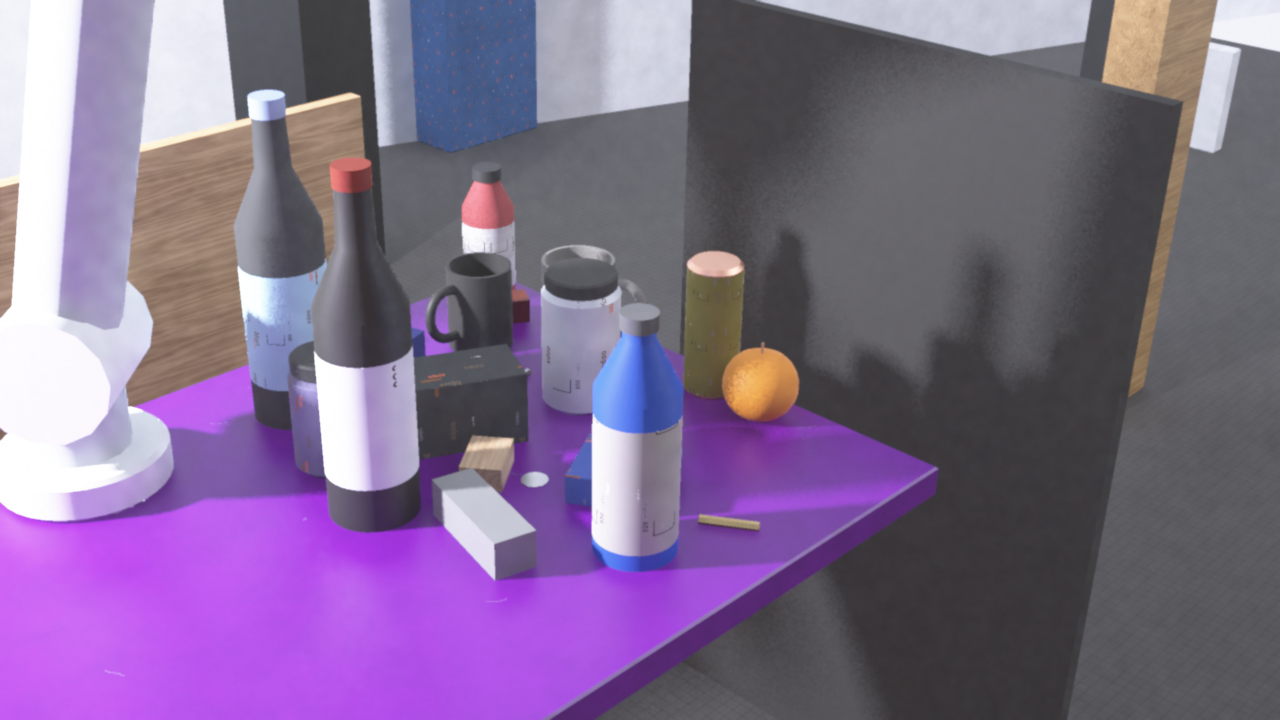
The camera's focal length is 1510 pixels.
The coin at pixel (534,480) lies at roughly 4 feet from the camera.
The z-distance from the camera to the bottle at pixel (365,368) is 4 feet.
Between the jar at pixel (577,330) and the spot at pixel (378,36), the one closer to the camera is the jar at pixel (577,330).
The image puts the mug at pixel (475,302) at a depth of 5 feet.
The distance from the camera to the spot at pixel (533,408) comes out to 5 feet.
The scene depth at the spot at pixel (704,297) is 5 feet.
